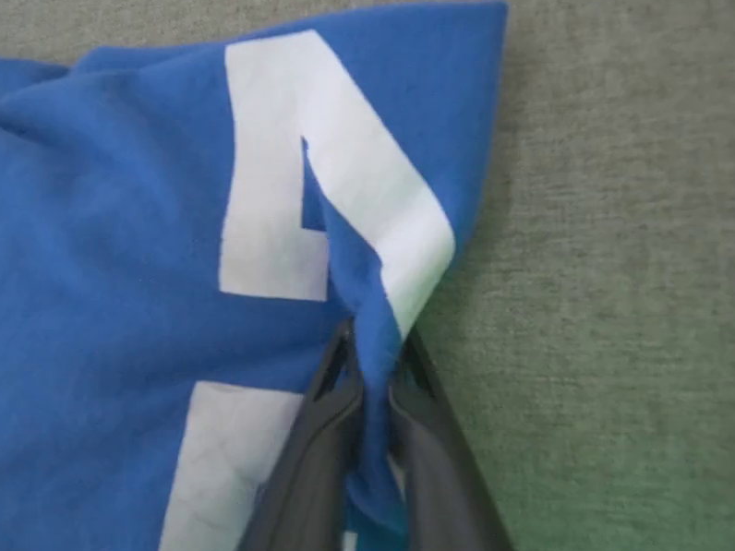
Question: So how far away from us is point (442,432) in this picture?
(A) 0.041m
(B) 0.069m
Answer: (B)

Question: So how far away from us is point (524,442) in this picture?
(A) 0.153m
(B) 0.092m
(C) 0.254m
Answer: (B)

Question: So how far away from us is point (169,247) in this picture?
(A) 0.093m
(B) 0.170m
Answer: (A)

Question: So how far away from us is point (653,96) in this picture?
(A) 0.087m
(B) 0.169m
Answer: (A)

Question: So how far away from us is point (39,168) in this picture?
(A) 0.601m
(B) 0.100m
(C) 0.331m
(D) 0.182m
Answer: (B)

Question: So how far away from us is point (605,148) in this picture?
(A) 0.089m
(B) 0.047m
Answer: (A)

